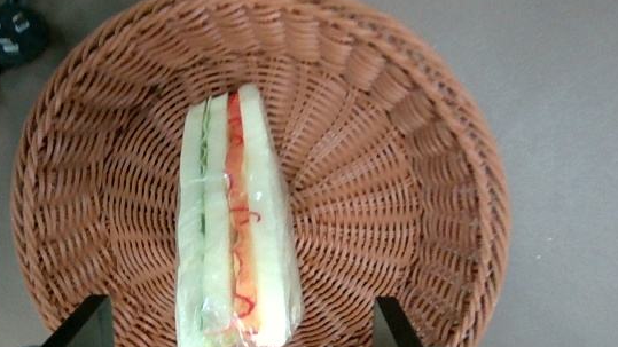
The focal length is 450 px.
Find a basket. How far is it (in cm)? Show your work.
Pixel: (401, 121)
Edge pixels: (12, 203), (508, 203)
Span in pixels = 508 - 12 = 496 px
Actual span ≈ 28.8 cm
Depth = focal length × actual span / span in pixels = 450 × 28.8 / 496 = 26.1 cm
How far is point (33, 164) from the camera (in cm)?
26.3
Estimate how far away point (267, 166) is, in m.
0.23
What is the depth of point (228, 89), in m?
0.28
